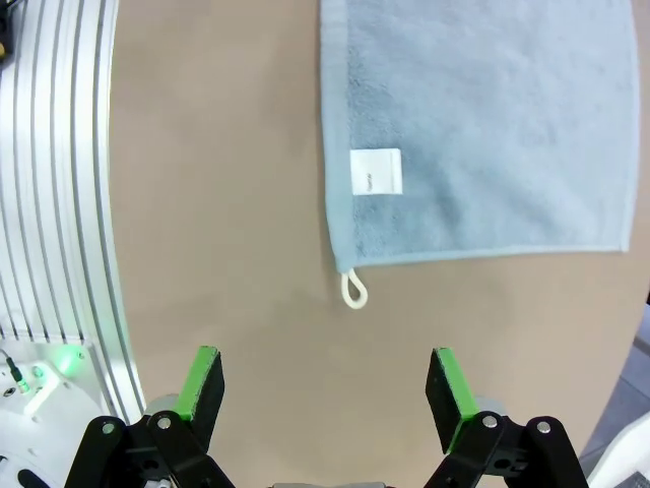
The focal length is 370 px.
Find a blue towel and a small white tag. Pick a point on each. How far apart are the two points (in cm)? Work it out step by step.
Blue towel: pixel (502, 101), depth ≈ 24.8 cm
Small white tag: pixel (376, 168), depth ≈ 24.8 cm
Offset in the image plane ≈ 11.9 cm
Depth offset = 24.8 − 24.8 = 0.0 cm
Straight-line distance = √(offset in the image plane² + depth offset²) = √(11.9² + 0.0²) = 11.9 cm
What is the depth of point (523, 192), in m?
0.274
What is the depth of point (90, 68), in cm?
30.2
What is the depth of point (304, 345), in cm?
27.9
